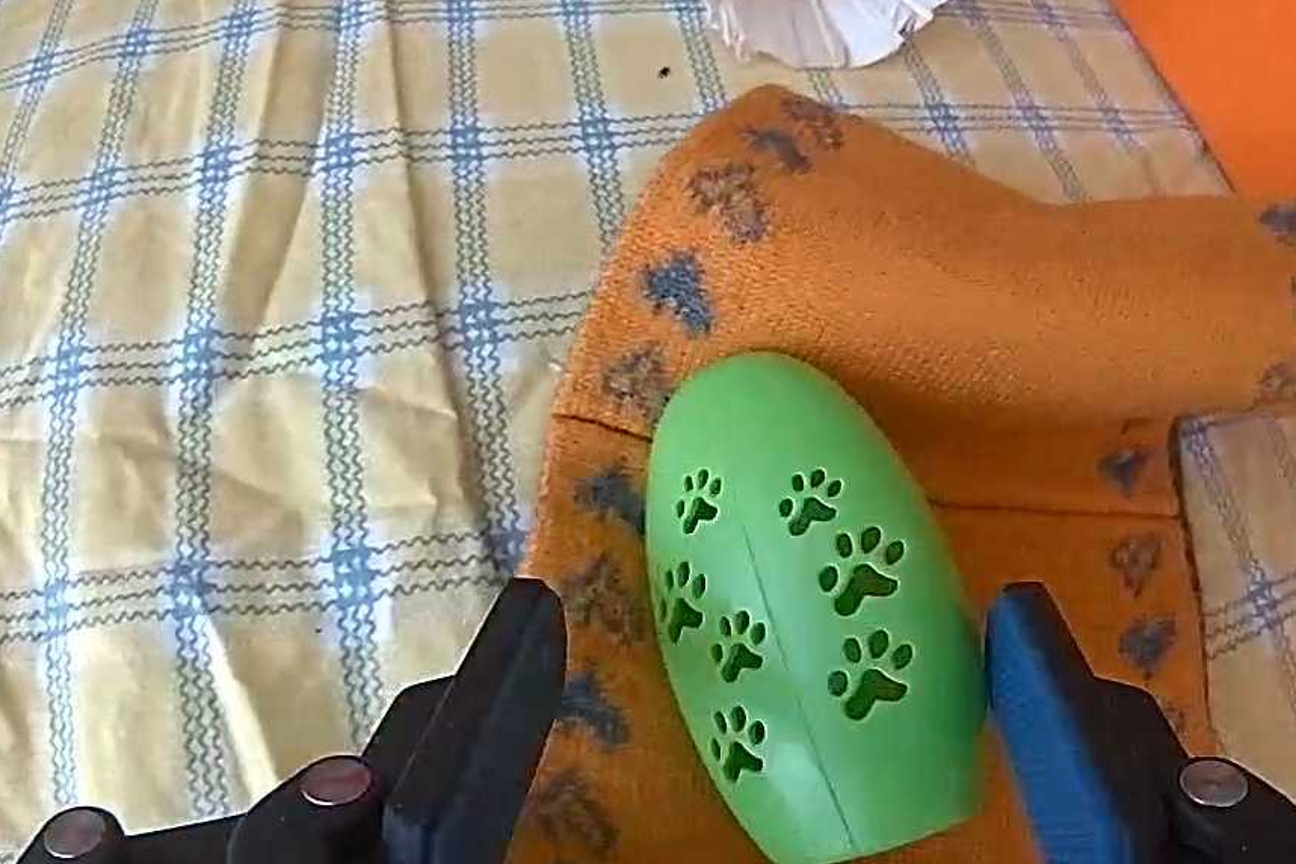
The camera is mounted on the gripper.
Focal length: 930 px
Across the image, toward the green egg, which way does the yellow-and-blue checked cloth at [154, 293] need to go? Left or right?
right

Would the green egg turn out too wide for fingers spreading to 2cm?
yes

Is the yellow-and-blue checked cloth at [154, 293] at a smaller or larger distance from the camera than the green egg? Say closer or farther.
farther

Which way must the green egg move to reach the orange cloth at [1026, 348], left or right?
right

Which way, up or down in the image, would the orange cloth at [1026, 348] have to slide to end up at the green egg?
down

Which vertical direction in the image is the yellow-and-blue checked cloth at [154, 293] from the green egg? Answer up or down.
up

